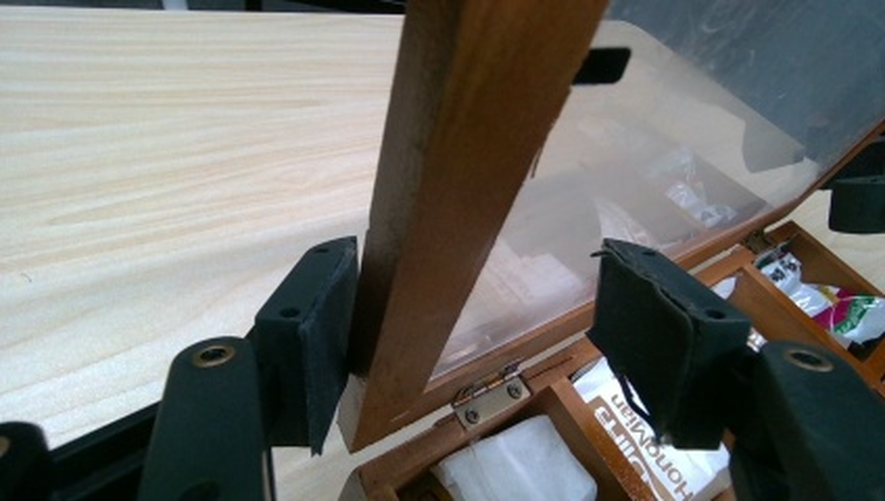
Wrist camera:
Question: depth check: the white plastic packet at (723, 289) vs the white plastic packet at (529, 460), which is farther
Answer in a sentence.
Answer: The white plastic packet at (723, 289), it's more distant.

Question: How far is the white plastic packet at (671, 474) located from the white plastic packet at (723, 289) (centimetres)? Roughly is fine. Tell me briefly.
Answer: Somewhere around 9 cm.

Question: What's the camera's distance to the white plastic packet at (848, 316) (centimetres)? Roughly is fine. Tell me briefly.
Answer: Roughly 21 cm.

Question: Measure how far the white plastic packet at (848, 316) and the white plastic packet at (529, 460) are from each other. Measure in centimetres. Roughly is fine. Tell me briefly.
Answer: 19 cm

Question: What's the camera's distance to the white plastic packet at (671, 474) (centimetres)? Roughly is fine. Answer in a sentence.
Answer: Its depth is about 15 cm.

